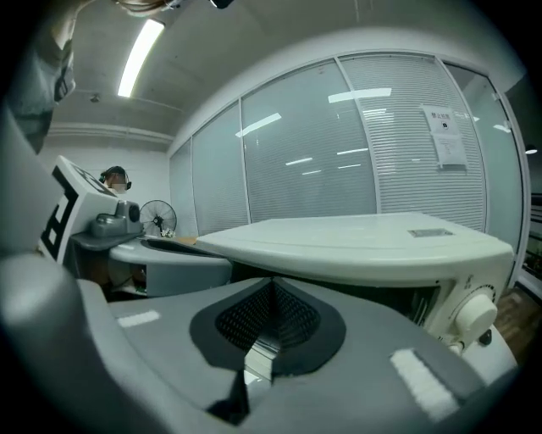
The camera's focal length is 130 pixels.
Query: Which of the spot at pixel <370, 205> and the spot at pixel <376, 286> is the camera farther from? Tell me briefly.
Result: The spot at pixel <370, 205> is further.
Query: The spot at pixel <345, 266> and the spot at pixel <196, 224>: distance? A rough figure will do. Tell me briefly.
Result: About 210 cm, straight-line.
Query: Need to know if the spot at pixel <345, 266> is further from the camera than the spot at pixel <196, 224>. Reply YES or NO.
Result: NO
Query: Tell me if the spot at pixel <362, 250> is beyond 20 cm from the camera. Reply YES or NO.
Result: NO
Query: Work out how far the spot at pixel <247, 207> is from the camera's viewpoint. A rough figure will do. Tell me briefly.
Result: 123 cm or so.
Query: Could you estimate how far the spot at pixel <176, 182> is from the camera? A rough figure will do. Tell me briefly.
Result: Somewhere near 204 cm.
